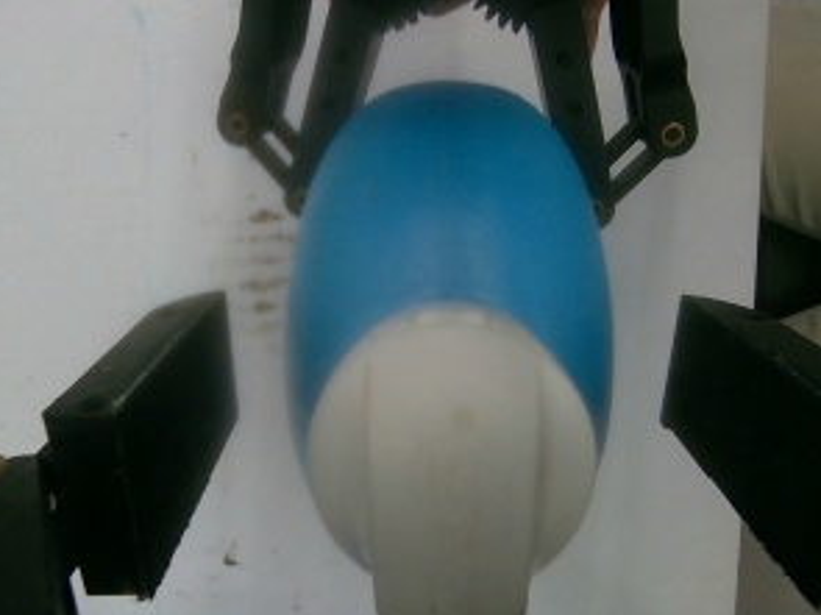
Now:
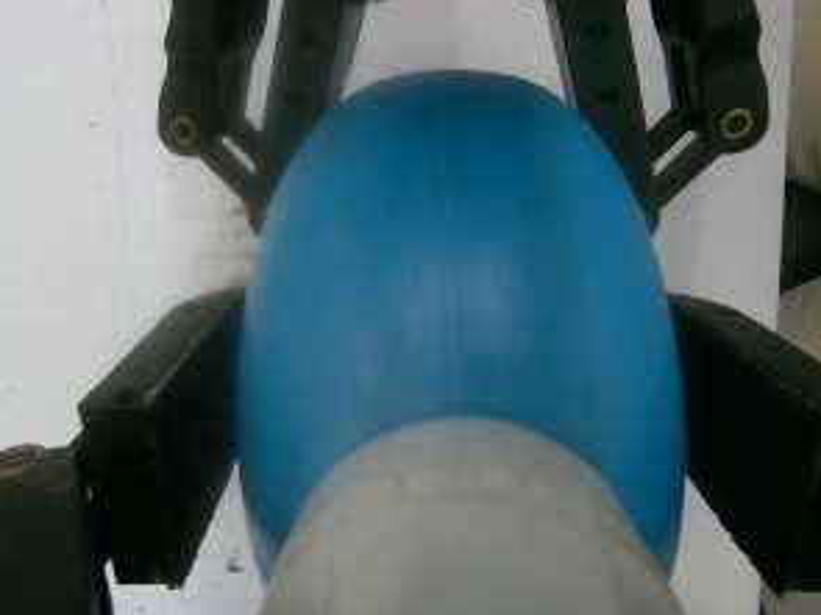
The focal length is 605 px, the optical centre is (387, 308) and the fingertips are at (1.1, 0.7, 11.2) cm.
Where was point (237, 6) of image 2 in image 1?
[287, 29]
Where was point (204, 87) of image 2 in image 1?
[257, 91]
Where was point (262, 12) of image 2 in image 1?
[303, 35]
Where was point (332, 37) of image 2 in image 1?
[360, 57]
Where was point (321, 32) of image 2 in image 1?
[352, 51]
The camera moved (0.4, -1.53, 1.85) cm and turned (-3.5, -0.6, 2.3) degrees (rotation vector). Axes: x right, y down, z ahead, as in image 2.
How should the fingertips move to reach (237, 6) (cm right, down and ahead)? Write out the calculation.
Match in image 1: (287, 29)
Lens distortion: small
Without the rotation = (287, 29) rotated by (3.5, 0.6, -2.3) degrees = (278, -12)
Parallax in x = 278 - 237 = 41 px
Pixels from centre = 278 - 387 = -109 px
Depth = (focal length * move right - pixels from centre * move ahead) / parallax = (605 * 0.4 - (-109) * 1.85) / 41 = (242 - (-201.65)) / 41 = 443.65 / 41 = 10.8 cm
Right of the camera = (x - centre x) * depth / focal length = (237 - 387) * 10.8 / 605 = -2.7 cm
Down from the camera = (y - centre y) * depth / focal length = (6 - 308) * 10.8 / 605 = -5.4 cm
From the fingertips = (right, down, depth) - fingertips = (-2.7, -5.4, 10.8) - (1.1, 0.7, 11.2) = (-3.8, -6.1, -0.4) cm
Between the fingers? no
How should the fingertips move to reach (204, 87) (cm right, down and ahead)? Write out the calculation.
Match in image 1: (257, 91)
Lens distortion: small
Without the rotation = (257, 91) rotated by (3.5, 0.6, -2.3) degrees = (251, 54)
Parallax in x = 251 - 204 = 47 px
Pixels from centre = 251 - 387 = -136 px
Depth = (focal length * move right - pixels from centre * move ahead) / parallax = (605 * 0.4 - (-136) * 1.85) / 47 = (242 - (-251.6)) / 47 = 493.6 / 47 = 10.5 cm
Right of the camera = (x - centre x) * depth / focal length = (204 - 387) * 10.5 / 605 = -3.2 cm
Down from the camera = (y - centre y) * depth / focal length = (87 - 308) * 10.5 / 605 = -3.8 cm
From the fingertips = (right, down, depth) - fingertips = (-3.2, -3.8, 10.5) - (1.1, 0.7, 11.2) = (-4.3, -4.5, -0.7) cm
Between the fingers? no
